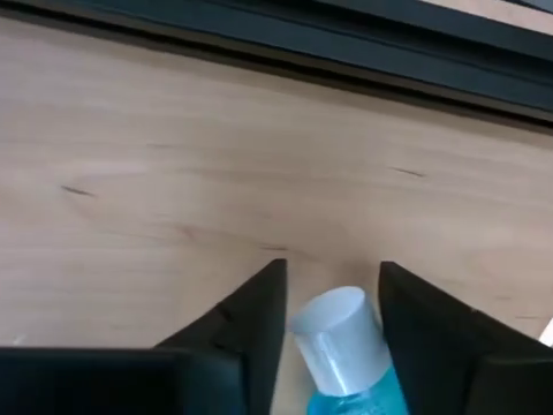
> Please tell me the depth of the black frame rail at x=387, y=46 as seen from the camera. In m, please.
0.094m
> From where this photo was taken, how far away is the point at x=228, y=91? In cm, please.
9.8cm
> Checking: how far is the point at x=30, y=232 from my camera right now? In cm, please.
9.6cm
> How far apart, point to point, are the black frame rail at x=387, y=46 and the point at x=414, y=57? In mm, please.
8mm
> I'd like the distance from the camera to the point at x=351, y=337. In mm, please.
95mm
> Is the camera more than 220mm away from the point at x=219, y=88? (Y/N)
N
